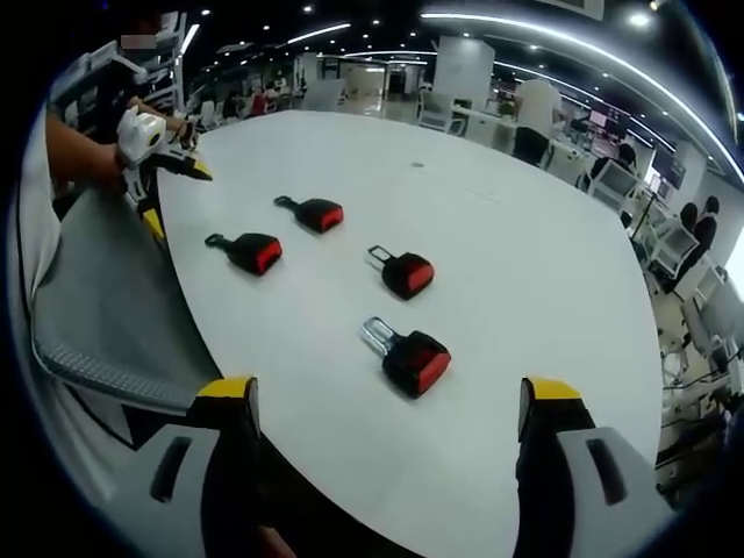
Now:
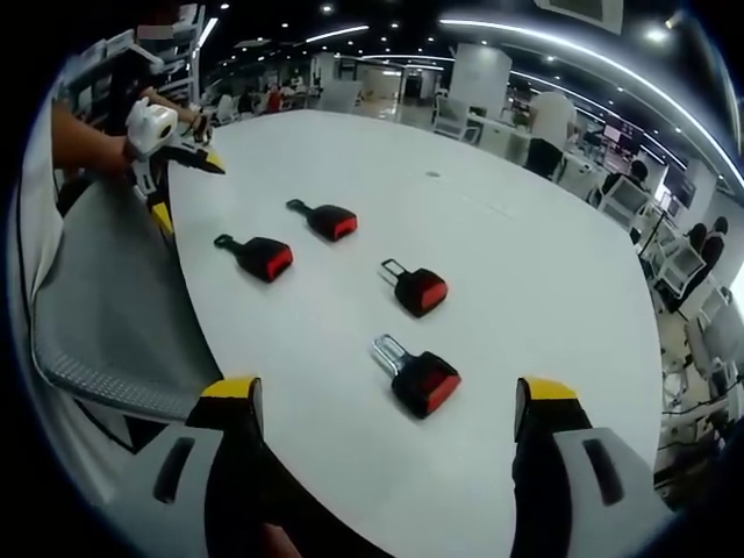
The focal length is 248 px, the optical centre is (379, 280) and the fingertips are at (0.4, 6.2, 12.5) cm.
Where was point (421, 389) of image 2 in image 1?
[411, 367]
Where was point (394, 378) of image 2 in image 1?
[384, 358]
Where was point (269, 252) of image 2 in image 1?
[258, 246]
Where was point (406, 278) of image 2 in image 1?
[392, 263]
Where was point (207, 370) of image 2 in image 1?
[204, 365]
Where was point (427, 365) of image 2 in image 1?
[416, 344]
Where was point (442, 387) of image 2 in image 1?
[432, 365]
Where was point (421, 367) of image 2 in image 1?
[410, 347]
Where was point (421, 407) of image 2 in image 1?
[412, 386]
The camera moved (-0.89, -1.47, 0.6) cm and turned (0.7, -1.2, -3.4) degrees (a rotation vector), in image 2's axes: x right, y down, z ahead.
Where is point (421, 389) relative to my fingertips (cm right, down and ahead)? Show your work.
Match in image 1: (411, 367)
Lens distortion: too large to triangulate
Depth ≈ 20.4 cm
Right of the camera ≈ 3.8 cm
Down from the camera ≈ 9.8 cm
From the fingertips = (right, down, depth) - fingertips = (3.8, 9.8, 20.4) - (0.4, 6.2, 12.5) = (3.4, 3.6, 7.9) cm
Between the fingers? no
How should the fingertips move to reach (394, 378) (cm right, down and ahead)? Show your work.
Match in image 1: (384, 358)
Lens distortion: too large to triangulate
Depth ≈ 22.0 cm
Right of the camera ≈ 1.4 cm
Down from the camera ≈ 9.3 cm
From the fingertips = (right, down, depth) - fingertips = (1.4, 9.3, 22.0) - (0.4, 6.2, 12.5) = (1.0, 3.1, 9.5) cm
Between the fingers? no
